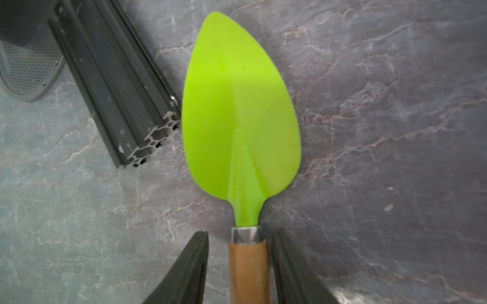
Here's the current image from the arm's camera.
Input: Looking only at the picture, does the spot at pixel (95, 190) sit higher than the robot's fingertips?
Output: yes
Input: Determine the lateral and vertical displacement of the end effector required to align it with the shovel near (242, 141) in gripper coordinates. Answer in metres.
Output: 0.001 to the right; 0.048 up
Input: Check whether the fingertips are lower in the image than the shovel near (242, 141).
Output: yes
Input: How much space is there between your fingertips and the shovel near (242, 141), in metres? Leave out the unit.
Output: 0.054
